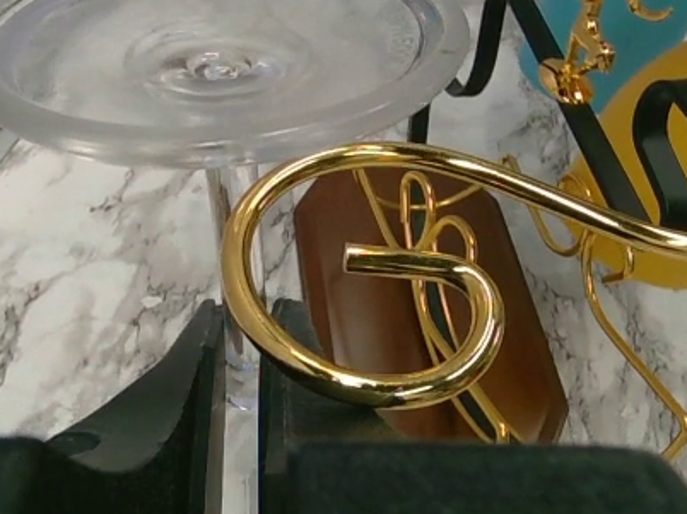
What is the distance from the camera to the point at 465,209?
0.444 metres

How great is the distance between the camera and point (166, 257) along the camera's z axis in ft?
1.369

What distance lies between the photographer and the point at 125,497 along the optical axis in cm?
4.3

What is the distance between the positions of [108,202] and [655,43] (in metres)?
0.334

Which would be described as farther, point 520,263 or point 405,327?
point 520,263

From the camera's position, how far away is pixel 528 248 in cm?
45.3

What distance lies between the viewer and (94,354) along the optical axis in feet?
1.230

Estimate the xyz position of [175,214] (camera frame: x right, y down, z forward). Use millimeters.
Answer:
(-112, -28, 437)

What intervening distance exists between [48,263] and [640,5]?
1.175 ft

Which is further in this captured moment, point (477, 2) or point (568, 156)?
point (477, 2)

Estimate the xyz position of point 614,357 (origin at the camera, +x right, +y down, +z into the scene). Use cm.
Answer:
(16.0, 5.9, 41.3)

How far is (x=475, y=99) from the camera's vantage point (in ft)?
1.735

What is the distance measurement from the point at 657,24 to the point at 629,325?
18.2cm

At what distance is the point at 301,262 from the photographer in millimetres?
413

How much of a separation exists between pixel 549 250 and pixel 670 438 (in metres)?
0.142

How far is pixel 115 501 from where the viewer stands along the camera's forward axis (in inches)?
1.65

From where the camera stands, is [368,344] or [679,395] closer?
[368,344]
